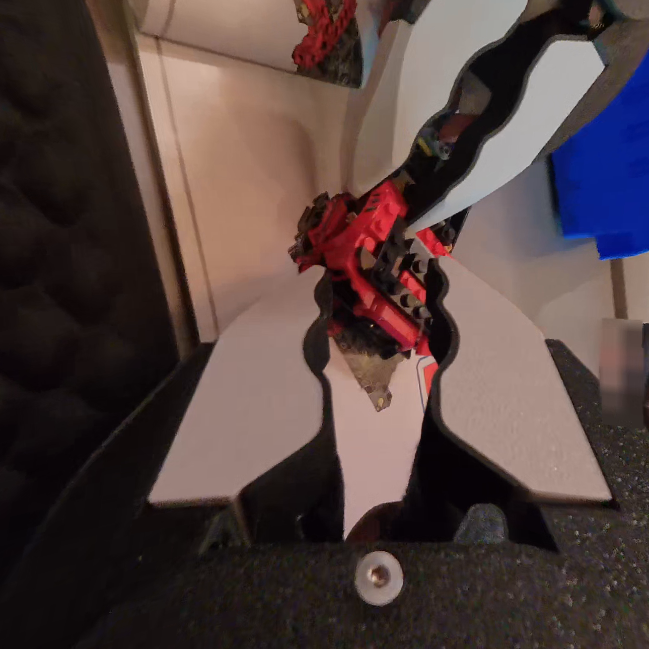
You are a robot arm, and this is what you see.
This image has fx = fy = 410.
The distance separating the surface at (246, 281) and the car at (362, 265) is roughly 3.9 centimeters.
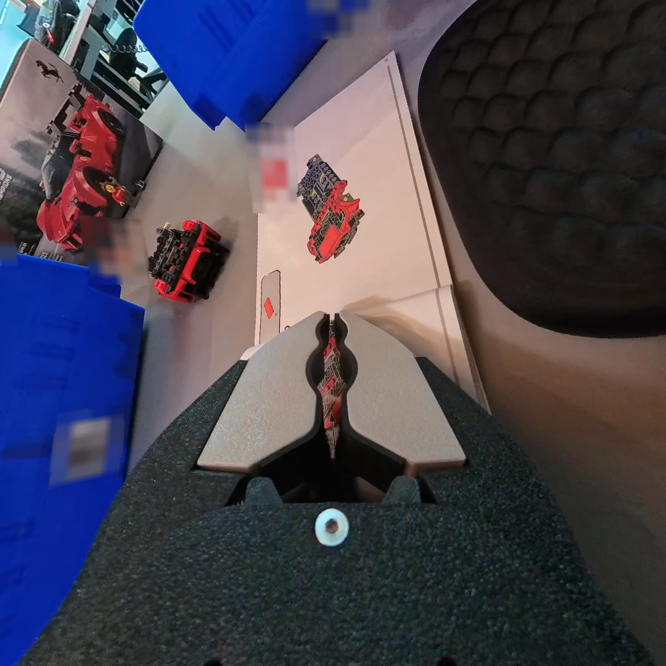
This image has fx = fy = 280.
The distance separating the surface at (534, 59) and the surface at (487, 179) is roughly 5.3 centimeters.
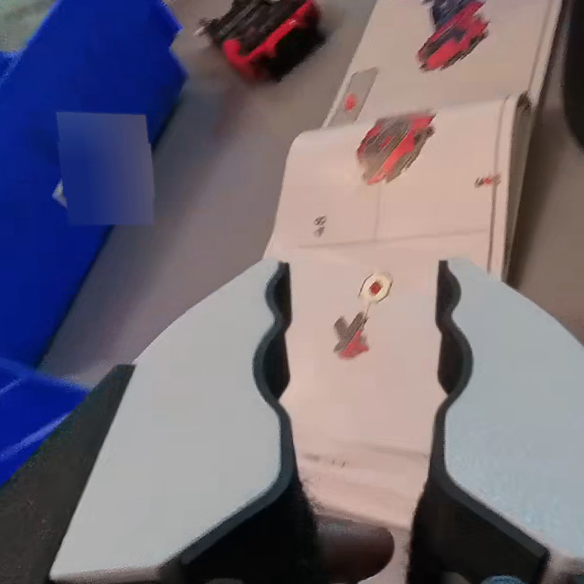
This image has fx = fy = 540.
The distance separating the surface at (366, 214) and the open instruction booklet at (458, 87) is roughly 9.4 centimeters.
